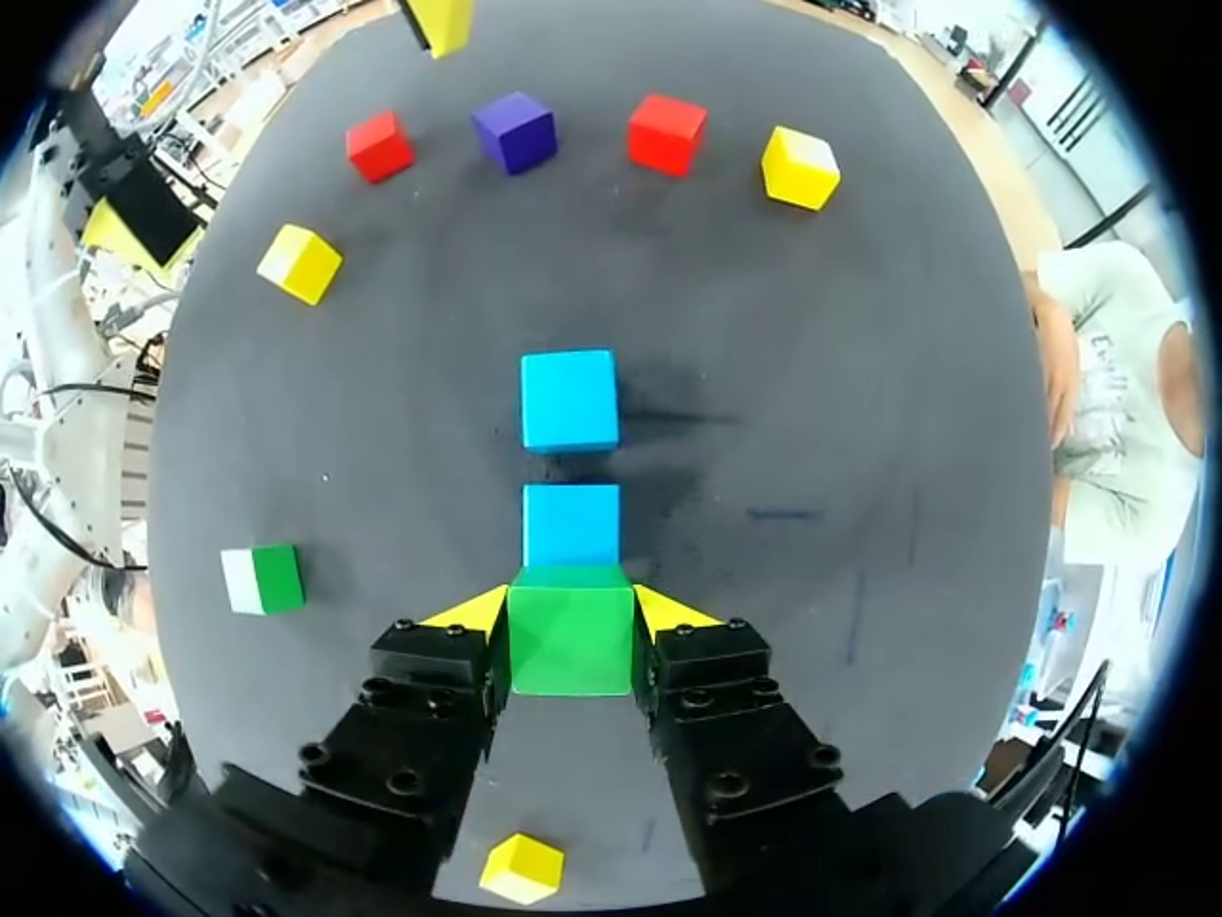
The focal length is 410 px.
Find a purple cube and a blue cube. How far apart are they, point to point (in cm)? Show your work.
Purple cube: at (516, 125), depth ≈ 14.1 cm
Blue cube: at (569, 415), depth ≈ 12.5 cm
Offset in the image plane ≈ 14.1 cm
Depth offset = 14.1 - 12.5 = 1.6 cm
Total distance = √(offset in the image plane² + depth offset²) = √(14.1² + 1.6²) = 14.2 cm
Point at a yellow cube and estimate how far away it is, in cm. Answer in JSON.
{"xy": [298, 262], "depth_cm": 14.3}
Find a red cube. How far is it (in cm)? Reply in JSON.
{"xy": [663, 125], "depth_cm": 13.7}
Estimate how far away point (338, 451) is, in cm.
15.9
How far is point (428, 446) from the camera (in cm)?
15.6
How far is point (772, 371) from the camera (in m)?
0.152
